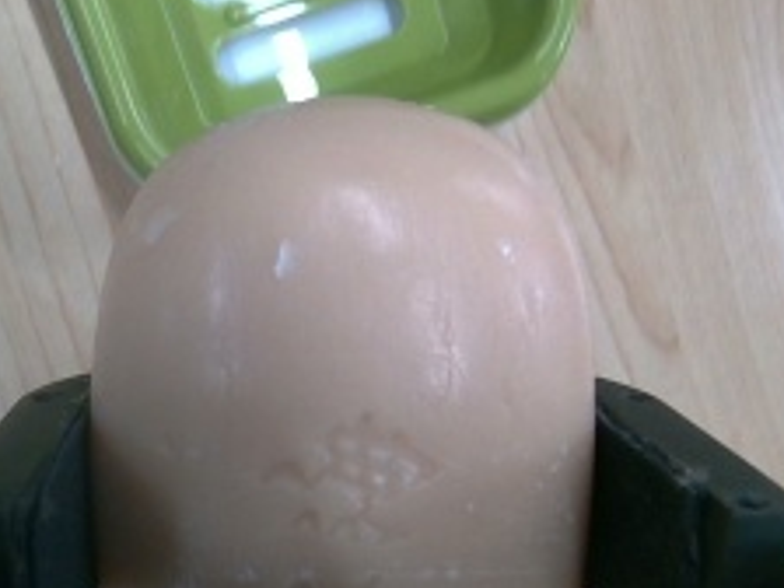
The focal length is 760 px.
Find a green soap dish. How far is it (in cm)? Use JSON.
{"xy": [201, 54], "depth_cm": 16.1}
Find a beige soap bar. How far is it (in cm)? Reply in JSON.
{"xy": [344, 407], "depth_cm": 7.6}
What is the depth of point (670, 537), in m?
0.077
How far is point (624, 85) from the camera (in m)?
0.180
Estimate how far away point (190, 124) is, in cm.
15.3
